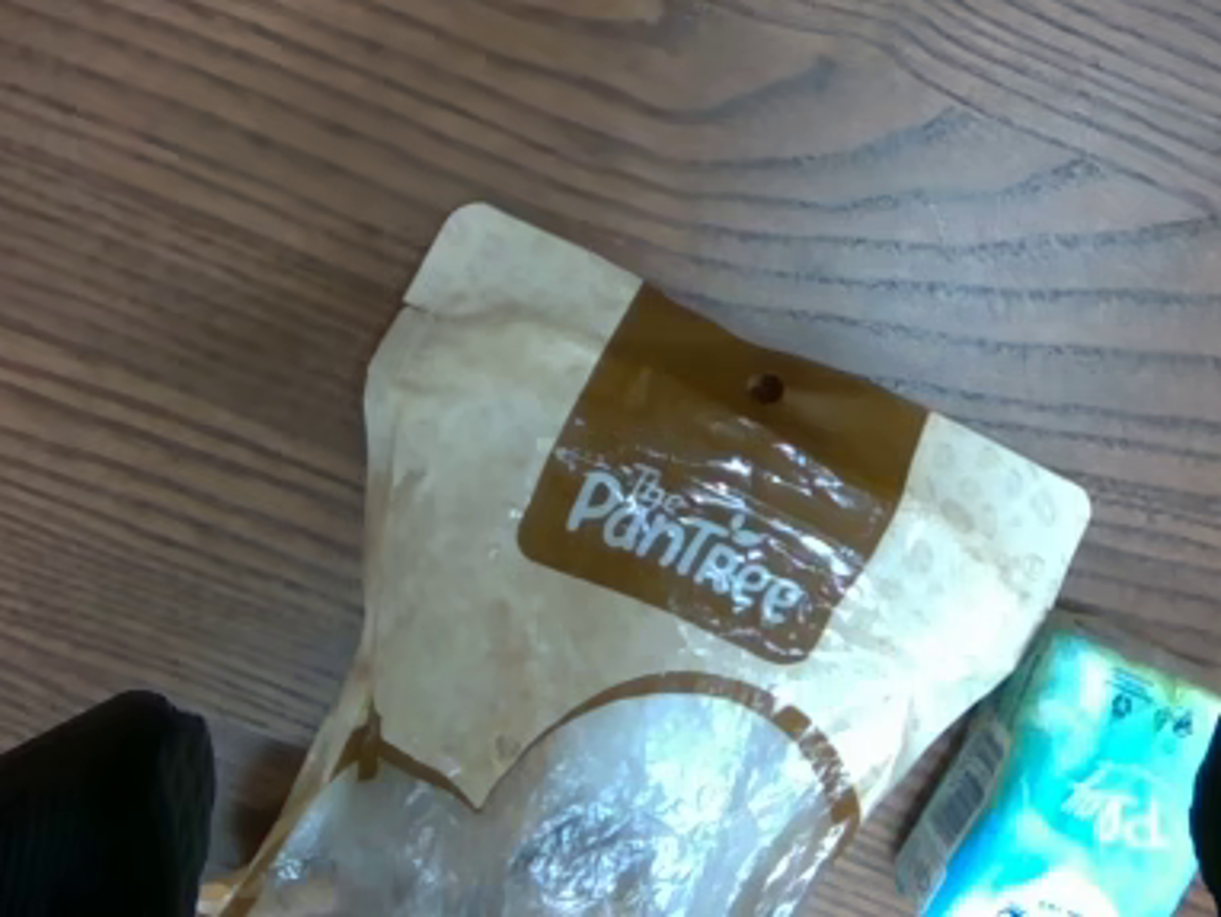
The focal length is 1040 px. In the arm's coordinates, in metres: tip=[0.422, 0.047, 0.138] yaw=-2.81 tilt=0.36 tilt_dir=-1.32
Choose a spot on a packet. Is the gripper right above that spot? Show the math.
Packet: at (714, 563)
Going straight down, the gripper lands at: (672, 495)
Offset right in the image ≈ 0.010 m
Offset up in the image ≈ -0.015 m
Image right, in the arm's axes = (cos(yaw), sin(yaw)) = (cos(-2.81), sin(-2.81)) = (-0.946, -0.326)
Image up, in the arm's axes = (-sin(yaw), cos(yaw)) = (0.326, -0.946)
Move = offset right · image right + offset up · image up = 0.010 · (-0.946, -0.326) + (-0.015) · (0.326, -0.946) = (-0.014, 0.011) m
New position = tip + move = (0.422, 0.047) + (-0.014, 0.011) = (0.408, 0.058) m
Distance to move = √((-0.014)² + 0.011²) = 0.018 m
Lined up (within 0.02 m)? 0.018 < 0.02, so yes
